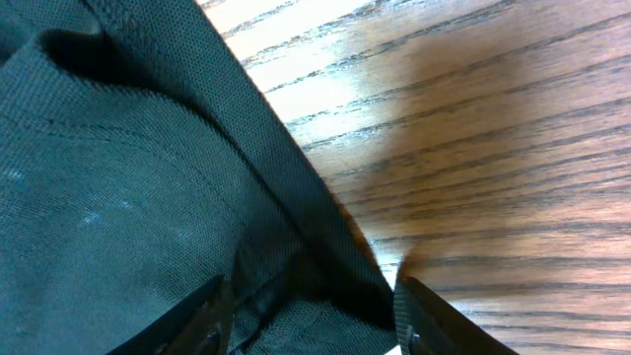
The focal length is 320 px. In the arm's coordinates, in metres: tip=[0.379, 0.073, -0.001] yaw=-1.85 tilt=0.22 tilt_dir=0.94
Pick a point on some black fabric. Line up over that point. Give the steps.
Black fabric: pixel (163, 191)
Spot straight below the gripper: (315, 281)
Error right in the image ≈ -0.049 m
Error up in the image ≈ 0.026 m
Image right, in the arm's axes = (cos(yaw), sin(yaw)) = (cos(-1.85), sin(-1.85)) = (-0.276, -0.961)
Image up, in the arm's axes = (-sin(yaw), cos(yaw)) = (0.961, -0.276)
Move = error right · image right + error up · image up = -0.049 · (-0.276, -0.961) + 0.026 · (0.961, -0.276) = (0.039, 0.040) m
Target = tip + move = (0.379, 0.073) + (0.039, 0.040) = (0.418, 0.113) m
Distance to move = √(0.039² + 0.040²) = 0.056 m
Lined up to begin with (within 0.02 m)? 0.056 ≥ 0.02, so no
